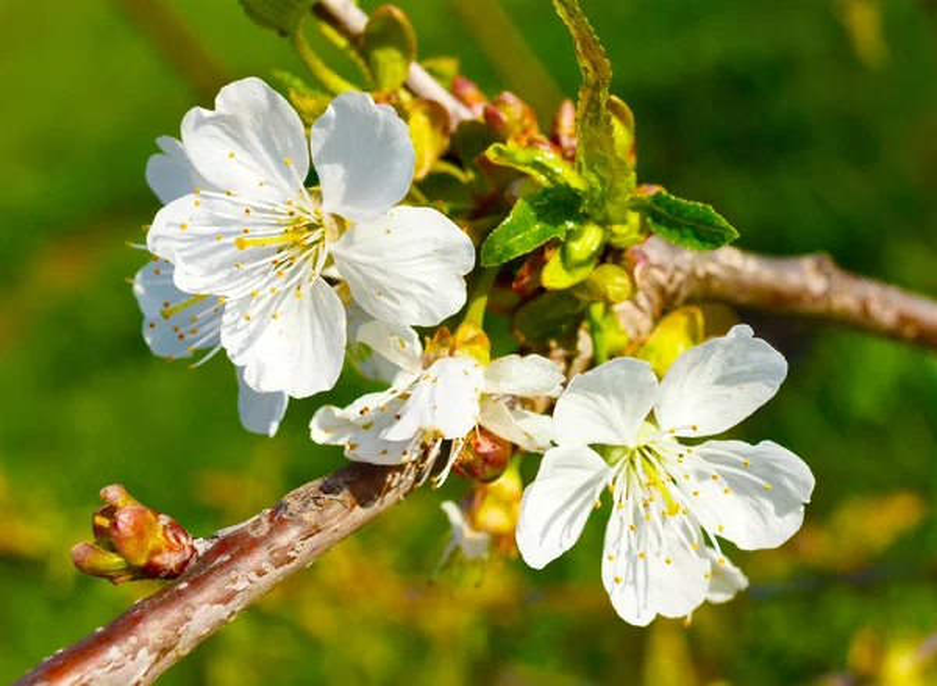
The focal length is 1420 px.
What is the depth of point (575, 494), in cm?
12.6
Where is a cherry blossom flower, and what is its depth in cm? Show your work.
Position in the image: (303, 232)
Opposite edges: (185, 119), (438, 322)
Span in the image = √((438 − 185)² + (322 − 119)²) = 324 px
True span ≈ 2.9 cm
Distance = focal length × true span ÷ span in the image = 1420 × 2.9 ÷ 324 = 12.7 cm
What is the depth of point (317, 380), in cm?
12.3
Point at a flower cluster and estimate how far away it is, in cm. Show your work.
Position in the image: (447, 402)
Opposite edges: (147, 167), (765, 547)
Span in the image = √((765 − 147)² + (547 − 167)²) = 725 px
True span ≈ 6.4 cm
Distance = focal length × true span ÷ span in the image = 1420 × 6.4 ÷ 725 = 12.5 cm
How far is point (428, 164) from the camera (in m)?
0.13
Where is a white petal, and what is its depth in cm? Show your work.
Position in the image: (216, 244)
Opposite edges: (152, 225), (309, 271)
Span in the image = √((309 − 152)² + (271 − 225)²) = 164 px
True span ≈ 1.5 cm
Distance = focal length × true span ÷ span in the image = 1420 × 1.5 ÷ 164 = 13.0 cm
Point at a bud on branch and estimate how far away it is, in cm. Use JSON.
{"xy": [133, 541], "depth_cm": 11.2}
